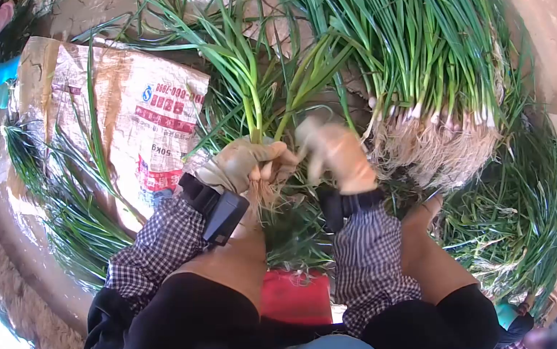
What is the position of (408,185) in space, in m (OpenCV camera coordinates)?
(0.307, 0.026, 0.463)

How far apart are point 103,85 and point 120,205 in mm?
312

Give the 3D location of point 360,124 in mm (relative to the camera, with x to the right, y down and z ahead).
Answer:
(183, -113, 470)

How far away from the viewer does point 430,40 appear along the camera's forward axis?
0.30 m

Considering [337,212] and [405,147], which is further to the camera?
[405,147]

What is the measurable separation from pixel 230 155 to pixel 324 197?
0.486 feet

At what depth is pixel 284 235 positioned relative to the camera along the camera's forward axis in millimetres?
484

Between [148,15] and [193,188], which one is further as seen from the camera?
[148,15]

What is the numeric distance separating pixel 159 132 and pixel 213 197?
0.23 meters

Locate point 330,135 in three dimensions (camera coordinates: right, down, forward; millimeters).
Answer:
(75, -57, 315)

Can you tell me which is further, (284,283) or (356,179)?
(284,283)

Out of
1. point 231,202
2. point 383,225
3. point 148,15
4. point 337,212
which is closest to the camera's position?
point 231,202

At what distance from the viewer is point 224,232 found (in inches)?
10.21

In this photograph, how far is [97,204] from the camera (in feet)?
1.58

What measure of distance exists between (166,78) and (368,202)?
438mm

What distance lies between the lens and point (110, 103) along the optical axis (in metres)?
0.41

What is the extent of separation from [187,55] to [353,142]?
0.39 metres

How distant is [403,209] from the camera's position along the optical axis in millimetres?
531

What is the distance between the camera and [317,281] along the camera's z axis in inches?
20.72

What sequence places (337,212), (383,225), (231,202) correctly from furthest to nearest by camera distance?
(337,212), (383,225), (231,202)

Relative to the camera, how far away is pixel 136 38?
39.1cm

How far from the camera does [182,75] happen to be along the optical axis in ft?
1.23

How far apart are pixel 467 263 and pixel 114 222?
1128 mm
